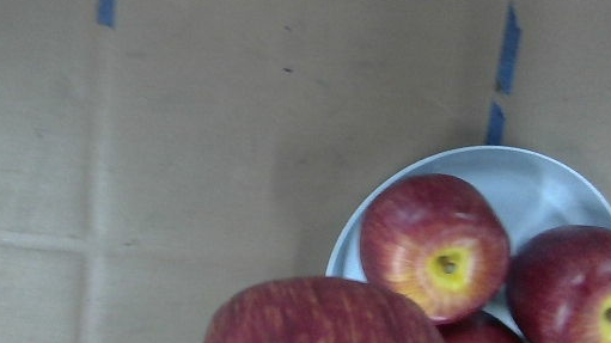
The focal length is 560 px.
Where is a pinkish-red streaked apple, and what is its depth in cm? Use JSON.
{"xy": [434, 243], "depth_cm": 27.2}
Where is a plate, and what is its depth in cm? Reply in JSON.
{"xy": [536, 194], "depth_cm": 33.5}
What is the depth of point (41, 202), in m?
0.338
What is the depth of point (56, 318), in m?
0.352
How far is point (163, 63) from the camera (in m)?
0.325
